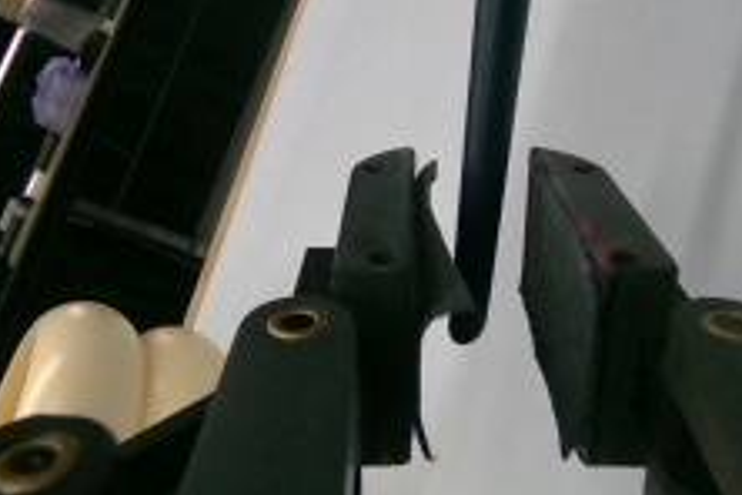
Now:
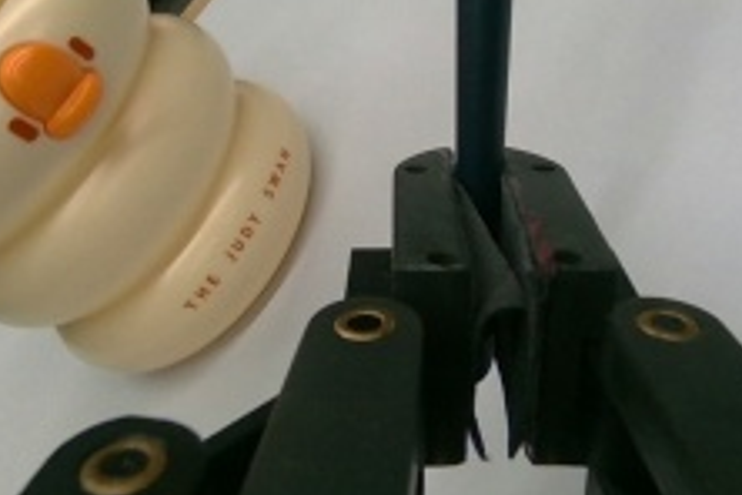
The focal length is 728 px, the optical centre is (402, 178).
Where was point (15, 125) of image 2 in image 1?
out of view
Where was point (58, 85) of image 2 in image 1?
hidden
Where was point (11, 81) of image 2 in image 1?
hidden
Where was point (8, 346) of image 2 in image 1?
out of view
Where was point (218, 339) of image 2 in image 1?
out of view
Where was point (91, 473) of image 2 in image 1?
on the gripper
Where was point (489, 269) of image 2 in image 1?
on the gripper
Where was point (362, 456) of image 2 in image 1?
on the gripper
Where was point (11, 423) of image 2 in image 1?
out of view
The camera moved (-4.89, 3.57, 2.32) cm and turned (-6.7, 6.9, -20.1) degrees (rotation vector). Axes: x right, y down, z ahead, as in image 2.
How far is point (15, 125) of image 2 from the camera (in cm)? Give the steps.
Same point in image 1: out of view, so can't triangulate
Depth ≈ 15.7 cm
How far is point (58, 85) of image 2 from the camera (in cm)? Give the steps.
Same point in image 1: hidden, so can't triangulate
Depth ≈ 15.9 cm
